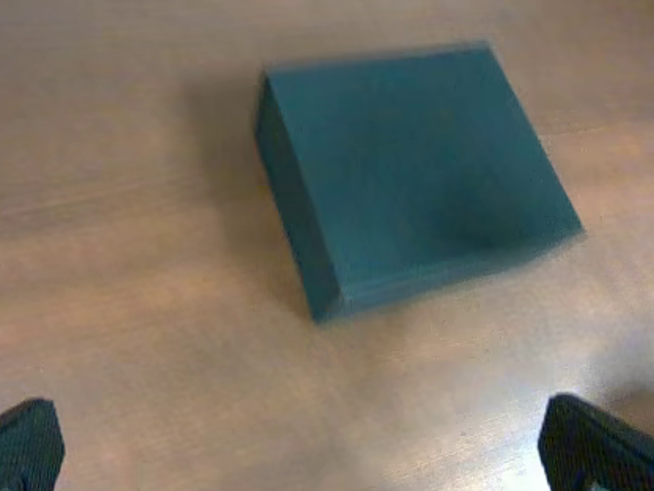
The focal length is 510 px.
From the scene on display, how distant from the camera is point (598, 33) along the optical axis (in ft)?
2.031

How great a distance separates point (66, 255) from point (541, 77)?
508 millimetres

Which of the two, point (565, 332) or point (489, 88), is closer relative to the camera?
point (489, 88)

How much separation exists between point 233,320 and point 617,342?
341 millimetres

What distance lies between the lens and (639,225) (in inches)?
20.55

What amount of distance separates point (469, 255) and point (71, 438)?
0.970 feet

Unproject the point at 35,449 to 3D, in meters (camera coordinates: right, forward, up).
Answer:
(-0.050, 0.085, -0.035)

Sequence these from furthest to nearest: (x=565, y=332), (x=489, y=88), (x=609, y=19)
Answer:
1. (x=609, y=19)
2. (x=565, y=332)
3. (x=489, y=88)

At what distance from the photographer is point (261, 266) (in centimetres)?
40.7

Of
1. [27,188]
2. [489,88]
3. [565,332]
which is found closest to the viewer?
[27,188]

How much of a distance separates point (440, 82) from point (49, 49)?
33.5 cm

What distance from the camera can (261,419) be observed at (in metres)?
0.366

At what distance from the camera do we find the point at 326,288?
35.5 centimetres

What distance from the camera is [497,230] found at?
14.66 inches

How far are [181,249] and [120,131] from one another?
117 mm

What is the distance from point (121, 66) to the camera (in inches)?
17.40

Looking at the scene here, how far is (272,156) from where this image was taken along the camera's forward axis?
408 millimetres

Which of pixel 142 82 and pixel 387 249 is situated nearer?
pixel 387 249

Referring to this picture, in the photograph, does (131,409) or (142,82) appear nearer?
(131,409)

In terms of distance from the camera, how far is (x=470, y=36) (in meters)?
0.564

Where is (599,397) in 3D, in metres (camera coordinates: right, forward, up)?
(0.231, 0.441, -0.129)

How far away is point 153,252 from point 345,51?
279mm

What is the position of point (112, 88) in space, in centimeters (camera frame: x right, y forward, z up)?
(-18.6, 43.2, 13.5)
